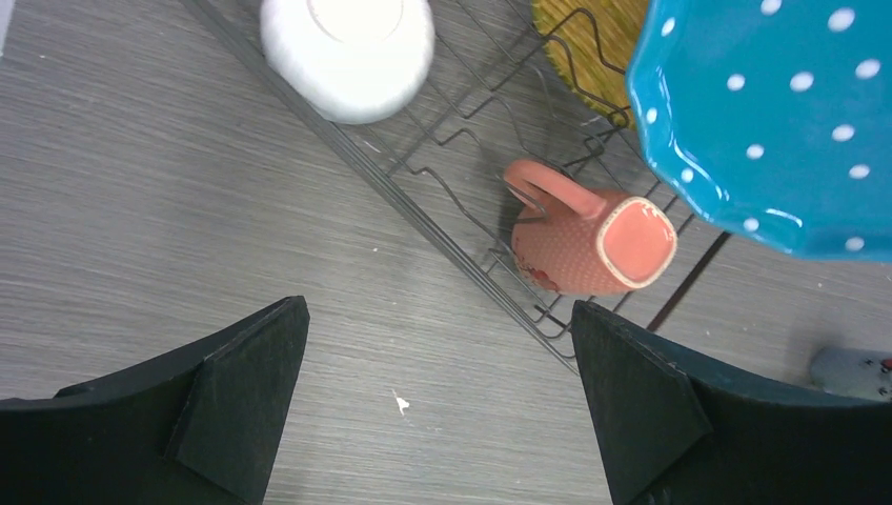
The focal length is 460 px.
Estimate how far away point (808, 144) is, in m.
0.228
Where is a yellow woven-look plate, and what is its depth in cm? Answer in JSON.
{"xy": [599, 79], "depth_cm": 37.9}
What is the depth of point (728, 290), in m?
0.444
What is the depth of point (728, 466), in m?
0.068
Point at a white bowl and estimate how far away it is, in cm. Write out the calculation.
Position in the image: (348, 47)
Edges: (267, 62), (430, 62)
Apparent span = 430 - 267 = 163 px
True span ≈ 10.4 cm
Distance = focal length × true span / apparent span = 460 × 10.4 / 163 = 29.3 cm
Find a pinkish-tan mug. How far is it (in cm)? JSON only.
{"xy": [595, 249], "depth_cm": 27.0}
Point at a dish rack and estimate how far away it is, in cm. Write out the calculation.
Position in the image: (493, 113)
Edges: (386, 199), (541, 35)
Apparent span = √((541 - 386)² + (199 - 35)²) = 226 px
True span ≈ 19.4 cm
Distance = focal length × true span / apparent span = 460 × 19.4 / 226 = 39.5 cm
